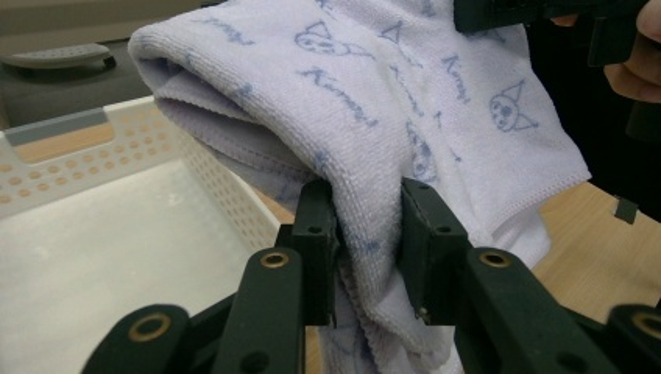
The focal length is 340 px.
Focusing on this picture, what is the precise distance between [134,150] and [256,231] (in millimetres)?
189

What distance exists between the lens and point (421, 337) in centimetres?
9.1

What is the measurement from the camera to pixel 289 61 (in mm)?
92

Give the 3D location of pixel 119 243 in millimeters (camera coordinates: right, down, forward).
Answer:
(-202, 54, 321)

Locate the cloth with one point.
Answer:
(435, 117)

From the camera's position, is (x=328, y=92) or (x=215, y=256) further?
(x=215, y=256)

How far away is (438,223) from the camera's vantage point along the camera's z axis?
0.076 meters

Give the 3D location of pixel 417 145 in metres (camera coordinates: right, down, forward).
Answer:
(0.026, -0.012, 0.101)

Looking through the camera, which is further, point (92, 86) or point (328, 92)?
point (92, 86)

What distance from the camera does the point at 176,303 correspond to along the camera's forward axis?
28.6 cm

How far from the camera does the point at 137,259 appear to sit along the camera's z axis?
0.311 metres

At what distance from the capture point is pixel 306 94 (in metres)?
0.085

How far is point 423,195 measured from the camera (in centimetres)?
8.7

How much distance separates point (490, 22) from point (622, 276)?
339 mm

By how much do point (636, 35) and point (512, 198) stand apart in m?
0.114

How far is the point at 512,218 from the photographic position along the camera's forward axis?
159 mm

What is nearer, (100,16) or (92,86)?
(100,16)

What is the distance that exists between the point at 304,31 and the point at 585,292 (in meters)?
0.378
